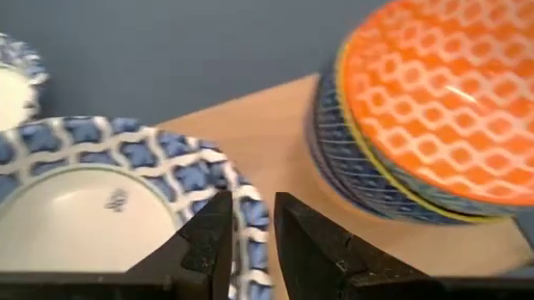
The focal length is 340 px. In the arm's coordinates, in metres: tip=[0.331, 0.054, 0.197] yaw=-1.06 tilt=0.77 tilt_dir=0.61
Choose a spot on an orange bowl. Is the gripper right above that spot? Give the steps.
Orange bowl: pixel (443, 100)
Spot straight below the gripper: (258, 248)
Offset right in the picture ≈ 0.112 m
Offset up in the picture ≈ 0.079 m
Picture right, in the arm's axes = (cos(yaw), sin(yaw)) = (cos(-1.06), sin(-1.06)) = (0.489, -0.872)
Picture up, in the arm's axes = (-sin(yaw), cos(yaw)) = (0.872, 0.489)
Move = offset right × picture right + offset up × picture up = 0.112 × (0.489, -0.872) + 0.079 × (0.872, 0.489) = (0.124, -0.059) m
New position = tip + move = (0.331, 0.054) + (0.124, -0.059) = (0.455, -0.005) m
Distance to move = √(0.124² + (-0.059)²) = 0.137 m
Lined up (within 0.02 m)? 0.137 ≥ 0.02, so no
